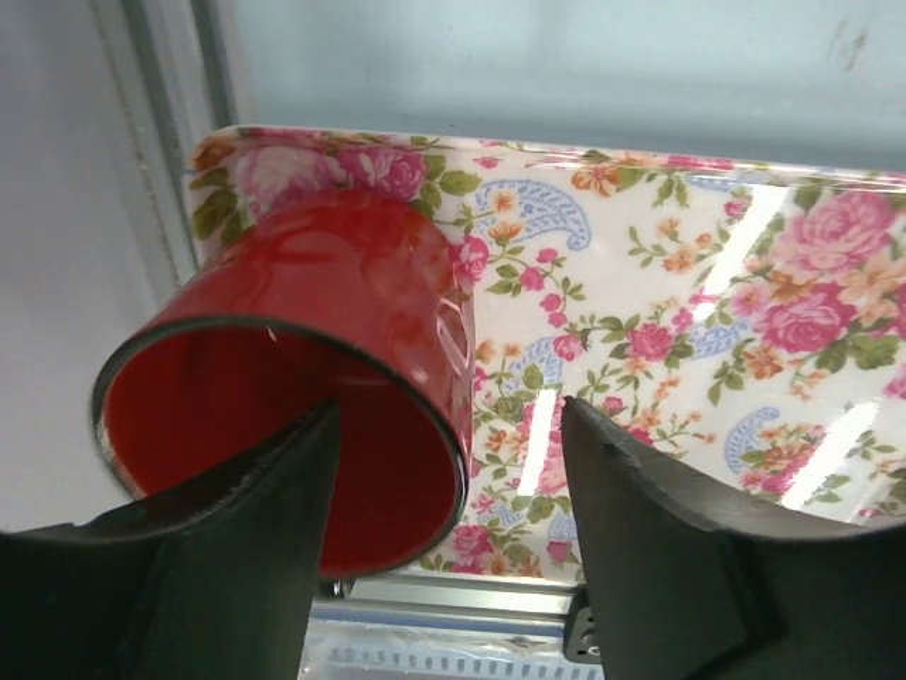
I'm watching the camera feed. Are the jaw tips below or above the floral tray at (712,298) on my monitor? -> Below
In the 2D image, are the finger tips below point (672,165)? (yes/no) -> Yes
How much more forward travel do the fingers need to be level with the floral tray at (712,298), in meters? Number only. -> 0.052
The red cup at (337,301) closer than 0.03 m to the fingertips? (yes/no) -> No
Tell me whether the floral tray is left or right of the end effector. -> right
